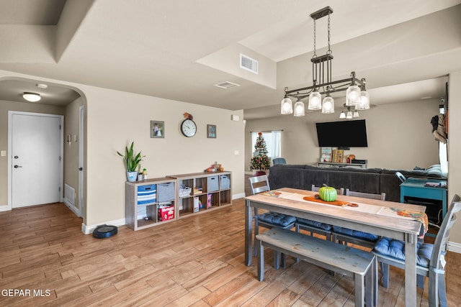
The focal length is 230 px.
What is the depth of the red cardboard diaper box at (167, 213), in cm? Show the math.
Edge pixels: (158, 213), (174, 213)
Real span: about 28.2 cm
Span in pixels = 174 - 158 = 16 px
Depth = focal length * real span / span in pixels = 230 * 28.2 / 16 = 405.4 cm
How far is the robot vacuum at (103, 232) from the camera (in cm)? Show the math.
Edge pixels: (92, 233), (117, 229)
Real span: about 37.4 cm
Span in pixels = sqrt((117 - 92)^2 + (233 - 229)^2) = 25 px
Depth = focal length * real span / span in pixels = 230 * 37.4 / 25 = 344.1 cm
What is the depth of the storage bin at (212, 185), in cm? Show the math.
Edge pixels: (213, 176), (213, 191)
Real span: about 32.2 cm
Span in pixels = 191 - 176 = 15 px
Depth = focal length * real span / span in pixels = 230 * 32.2 / 15 = 493.7 cm
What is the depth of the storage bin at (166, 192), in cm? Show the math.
Edge pixels: (166, 182), (166, 202)
Real span: about 33.4 cm
Span in pixels = 202 - 182 = 20 px
Depth = focal length * real span / span in pixels = 230 * 33.4 / 20 = 384.1 cm
